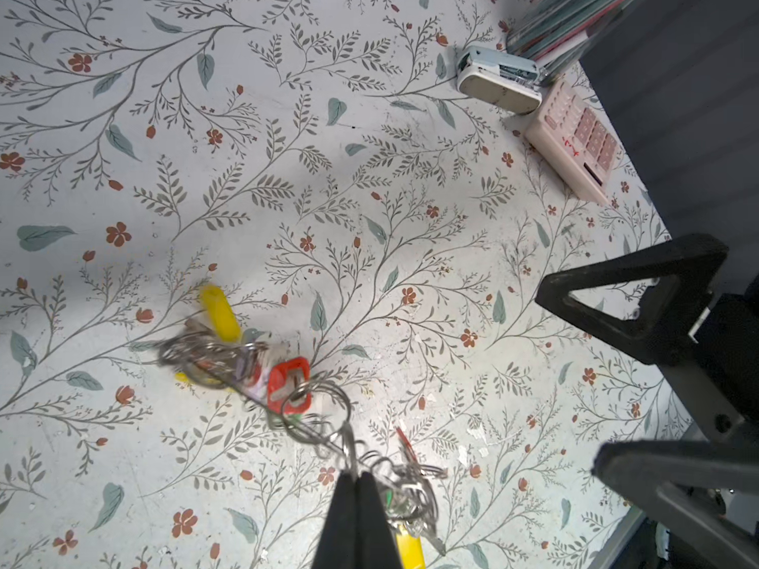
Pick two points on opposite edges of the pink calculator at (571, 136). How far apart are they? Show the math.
Actual size ≈ 11.9 cm
Endpoints: (542, 104), (608, 178)
Apparent size = √((608 - 542)² + (178 - 104)²) = 99 px
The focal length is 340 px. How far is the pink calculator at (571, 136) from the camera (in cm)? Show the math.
Depth = focal length · actual size / apparent size = 340 · 11.9 / 99 = 40.9 cm
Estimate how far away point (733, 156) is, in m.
0.432
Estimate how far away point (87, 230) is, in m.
0.250
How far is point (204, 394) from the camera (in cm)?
25.8
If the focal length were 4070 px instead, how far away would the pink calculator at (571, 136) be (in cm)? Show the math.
Depth = focal length · actual size / apparent size = 4070 · 11.9 / 99 = 489.2 cm
